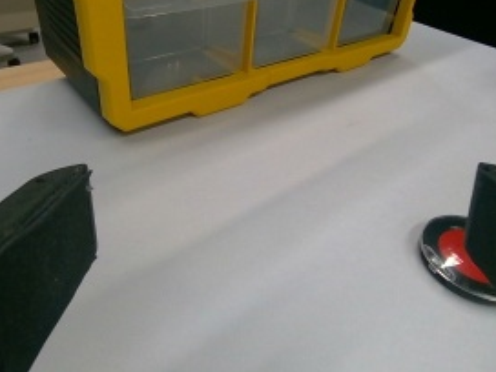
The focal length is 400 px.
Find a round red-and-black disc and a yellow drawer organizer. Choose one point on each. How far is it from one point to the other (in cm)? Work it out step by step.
Round red-and-black disc: pixel (453, 268), depth ≈ 22.0 cm
Yellow drawer organizer: pixel (190, 20), depth ≈ 30.3 cm
Offset across the image ≈ 22.9 cm
Depth offset = 30.3 - 22.0 = 8.3 cm
Distance = √(offset across the image² + depth offset²) = √(22.9² + 8.3²) = 24.4 cm
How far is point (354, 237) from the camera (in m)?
0.244
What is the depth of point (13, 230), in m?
0.065
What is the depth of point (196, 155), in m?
0.300
